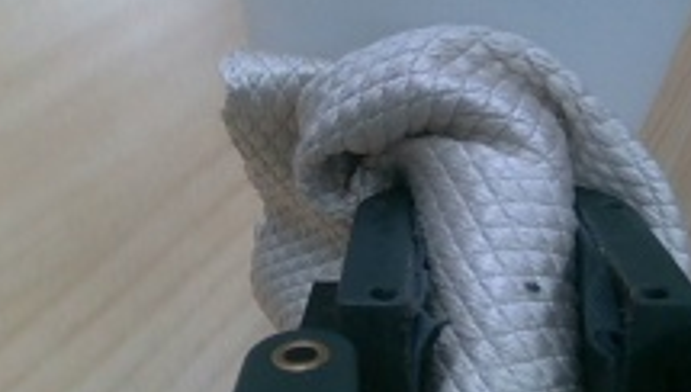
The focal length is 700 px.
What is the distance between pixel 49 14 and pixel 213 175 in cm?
9.5

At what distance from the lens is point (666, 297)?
0.07 metres

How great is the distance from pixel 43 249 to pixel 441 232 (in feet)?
0.46

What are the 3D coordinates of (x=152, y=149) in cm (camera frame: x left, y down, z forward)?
(5.6, -1.4, 21.5)

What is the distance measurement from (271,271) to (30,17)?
0.17m

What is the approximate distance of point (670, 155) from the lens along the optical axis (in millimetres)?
209

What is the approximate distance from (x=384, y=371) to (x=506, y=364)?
0.051 feet

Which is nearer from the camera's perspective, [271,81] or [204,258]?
[271,81]

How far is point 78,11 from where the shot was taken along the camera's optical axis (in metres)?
0.25

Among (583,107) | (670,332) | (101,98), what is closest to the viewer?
(670,332)

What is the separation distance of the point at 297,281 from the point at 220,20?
5.97 inches

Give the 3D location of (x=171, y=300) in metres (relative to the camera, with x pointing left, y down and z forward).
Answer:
(0.044, 0.027, 0.185)

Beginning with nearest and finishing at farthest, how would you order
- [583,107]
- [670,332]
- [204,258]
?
[670,332] → [583,107] → [204,258]

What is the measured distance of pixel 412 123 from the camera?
95 mm

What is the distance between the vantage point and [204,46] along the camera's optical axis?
242mm

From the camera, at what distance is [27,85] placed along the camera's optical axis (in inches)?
9.12

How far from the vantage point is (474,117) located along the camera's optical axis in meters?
0.09

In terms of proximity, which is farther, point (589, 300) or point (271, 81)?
point (271, 81)

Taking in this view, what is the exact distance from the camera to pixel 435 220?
0.09 m

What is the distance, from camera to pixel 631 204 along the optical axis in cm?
9.9

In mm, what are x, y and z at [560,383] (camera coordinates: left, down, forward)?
(-26, 23, 81)

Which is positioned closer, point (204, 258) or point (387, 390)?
point (387, 390)
